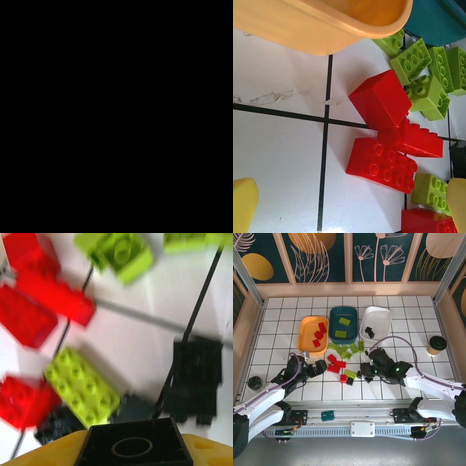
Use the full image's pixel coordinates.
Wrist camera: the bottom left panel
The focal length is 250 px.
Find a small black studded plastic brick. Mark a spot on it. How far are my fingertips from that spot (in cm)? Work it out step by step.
Where the fingertips would meet: pixel (134, 447), depth: about 9.3 cm
Small black studded plastic brick: pixel (133, 453), depth: about 7.6 cm
Ahead = object depth - fingertip depth = 7.6 - 9.3 = -1.7 cm
Right of the fingertips: about -0.1 cm
Down from the fingertips: about -0.4 cm
Straight-line distance = sqrt(ahead^2 + right^2 + down^2) = sqrt((-1.7)^2 + (-0.1)^2 + (-0.4)^2) = 1.7 cm
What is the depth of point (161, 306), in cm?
19.6
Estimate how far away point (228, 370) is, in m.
0.174
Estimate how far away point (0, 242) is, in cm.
26.2
